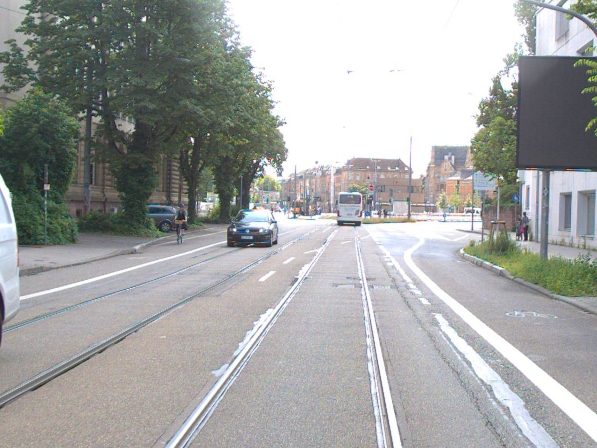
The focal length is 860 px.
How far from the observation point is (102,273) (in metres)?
21.3

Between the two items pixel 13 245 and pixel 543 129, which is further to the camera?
pixel 543 129

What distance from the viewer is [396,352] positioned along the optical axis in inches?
374

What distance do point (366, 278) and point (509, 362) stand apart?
38.6 ft

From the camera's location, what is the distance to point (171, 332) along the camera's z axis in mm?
10727

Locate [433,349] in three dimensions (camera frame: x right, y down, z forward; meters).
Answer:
(1.56, 1.39, 9.89)

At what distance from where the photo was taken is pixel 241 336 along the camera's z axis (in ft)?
35.0

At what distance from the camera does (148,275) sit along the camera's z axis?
68.3ft

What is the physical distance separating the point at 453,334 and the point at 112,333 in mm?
4228

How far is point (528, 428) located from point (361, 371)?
2533 mm

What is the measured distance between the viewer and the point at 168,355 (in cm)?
912

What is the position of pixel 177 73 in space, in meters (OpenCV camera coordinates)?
(-5.69, -6.78, 41.30)

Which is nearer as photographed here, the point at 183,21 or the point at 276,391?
the point at 276,391

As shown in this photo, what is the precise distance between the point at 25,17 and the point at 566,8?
35360mm

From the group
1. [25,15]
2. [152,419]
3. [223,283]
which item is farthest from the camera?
[25,15]

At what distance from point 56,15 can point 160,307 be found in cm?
3923

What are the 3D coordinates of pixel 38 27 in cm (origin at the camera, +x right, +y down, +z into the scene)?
(-1251, -904, 4272)

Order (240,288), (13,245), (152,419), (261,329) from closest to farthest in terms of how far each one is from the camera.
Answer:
(152,419), (13,245), (261,329), (240,288)

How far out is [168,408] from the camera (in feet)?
22.4

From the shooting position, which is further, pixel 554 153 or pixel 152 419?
pixel 554 153

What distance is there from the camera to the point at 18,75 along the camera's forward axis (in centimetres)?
4267

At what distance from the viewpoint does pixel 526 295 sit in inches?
679

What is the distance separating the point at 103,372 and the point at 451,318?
6.12 m
